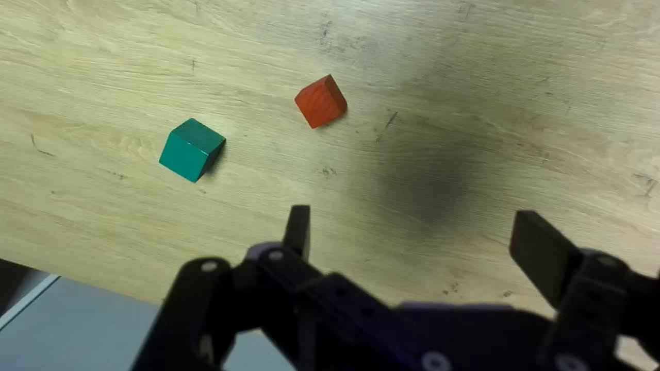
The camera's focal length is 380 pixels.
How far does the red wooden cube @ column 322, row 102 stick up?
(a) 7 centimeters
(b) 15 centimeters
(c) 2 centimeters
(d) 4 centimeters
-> (d) 4 centimeters
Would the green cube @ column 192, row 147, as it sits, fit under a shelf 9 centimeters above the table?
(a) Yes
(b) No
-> (a) Yes
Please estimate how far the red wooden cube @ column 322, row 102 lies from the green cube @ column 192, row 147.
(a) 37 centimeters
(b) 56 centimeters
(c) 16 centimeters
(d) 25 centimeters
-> (c) 16 centimeters
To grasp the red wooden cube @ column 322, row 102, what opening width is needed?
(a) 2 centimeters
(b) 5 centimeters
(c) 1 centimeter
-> (b) 5 centimeters
